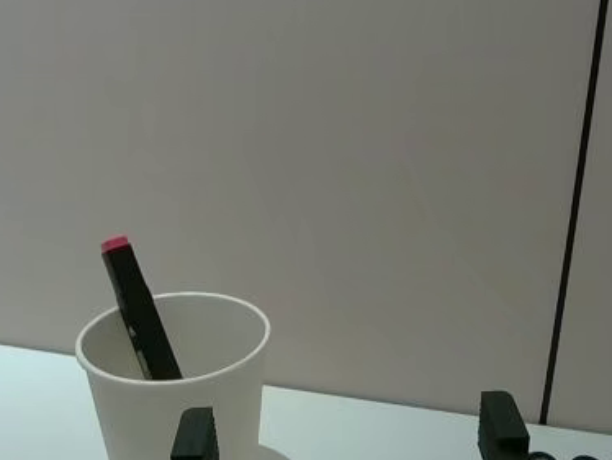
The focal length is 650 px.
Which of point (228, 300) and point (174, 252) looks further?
point (174, 252)

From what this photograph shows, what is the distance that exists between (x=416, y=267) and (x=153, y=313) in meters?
0.168

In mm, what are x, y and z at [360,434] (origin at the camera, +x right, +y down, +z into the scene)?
(35, 131, 413)

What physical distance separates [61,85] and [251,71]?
13.6cm

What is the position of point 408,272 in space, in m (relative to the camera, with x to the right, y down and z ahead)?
(0.066, 0.027, 0.412)

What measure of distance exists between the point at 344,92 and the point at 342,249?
10.1 centimetres

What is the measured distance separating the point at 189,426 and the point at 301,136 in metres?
0.268

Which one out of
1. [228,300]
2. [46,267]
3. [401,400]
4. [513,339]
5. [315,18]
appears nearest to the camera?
[228,300]

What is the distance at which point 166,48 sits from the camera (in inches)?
16.03

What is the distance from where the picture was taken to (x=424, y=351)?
0.427 meters

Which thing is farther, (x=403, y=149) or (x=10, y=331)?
(x=10, y=331)

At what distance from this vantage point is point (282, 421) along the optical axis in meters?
0.430

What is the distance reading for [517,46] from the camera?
34.9 cm

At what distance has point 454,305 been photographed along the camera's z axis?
0.410 m

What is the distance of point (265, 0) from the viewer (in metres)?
0.379

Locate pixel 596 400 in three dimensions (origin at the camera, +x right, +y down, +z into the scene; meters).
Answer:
(0.186, 0.109, 0.404)

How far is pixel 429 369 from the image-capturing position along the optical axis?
0.430 m

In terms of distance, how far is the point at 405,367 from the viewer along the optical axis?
43.5 cm

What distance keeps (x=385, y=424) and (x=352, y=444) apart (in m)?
0.030

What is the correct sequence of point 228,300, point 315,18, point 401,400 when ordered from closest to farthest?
point 228,300 < point 315,18 < point 401,400

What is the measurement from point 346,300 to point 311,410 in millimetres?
80

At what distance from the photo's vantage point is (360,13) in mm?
366
